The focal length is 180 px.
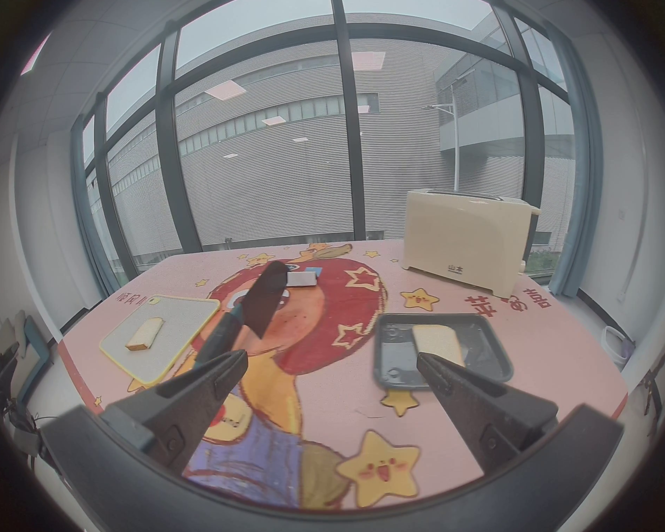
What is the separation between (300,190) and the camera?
124.5 centimetres

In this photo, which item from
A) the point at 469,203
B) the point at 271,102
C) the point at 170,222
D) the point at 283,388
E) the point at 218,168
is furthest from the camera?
the point at 170,222

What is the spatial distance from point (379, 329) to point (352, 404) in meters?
0.100

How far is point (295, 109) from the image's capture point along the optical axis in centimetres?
98.4

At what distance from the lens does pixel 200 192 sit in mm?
1285

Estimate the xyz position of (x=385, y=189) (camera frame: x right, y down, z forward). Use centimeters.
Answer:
(34.6, -50.2, 112.0)

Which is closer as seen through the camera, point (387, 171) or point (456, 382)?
point (456, 382)

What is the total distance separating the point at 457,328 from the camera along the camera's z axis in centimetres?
21.1

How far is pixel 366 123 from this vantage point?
3.108ft

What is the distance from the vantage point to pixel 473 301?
258 millimetres

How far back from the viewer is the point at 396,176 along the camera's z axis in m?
1.078

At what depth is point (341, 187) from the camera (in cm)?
120.5

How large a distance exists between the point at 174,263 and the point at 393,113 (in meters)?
1.404

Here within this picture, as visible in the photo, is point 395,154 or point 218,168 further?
point 218,168

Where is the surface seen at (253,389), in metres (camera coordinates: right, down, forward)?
(-0.087, 0.136, 0.169)

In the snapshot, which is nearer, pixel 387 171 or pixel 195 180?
pixel 387 171

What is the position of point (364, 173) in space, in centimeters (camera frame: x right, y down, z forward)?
(20.3, -58.9, 108.1)

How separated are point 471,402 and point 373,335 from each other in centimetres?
18.5

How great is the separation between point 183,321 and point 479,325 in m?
0.481

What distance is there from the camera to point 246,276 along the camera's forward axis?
0.417 metres

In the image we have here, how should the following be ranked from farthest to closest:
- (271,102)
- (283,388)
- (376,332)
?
(271,102) > (376,332) > (283,388)

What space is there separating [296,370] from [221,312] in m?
0.195

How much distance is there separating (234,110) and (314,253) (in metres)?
1.378
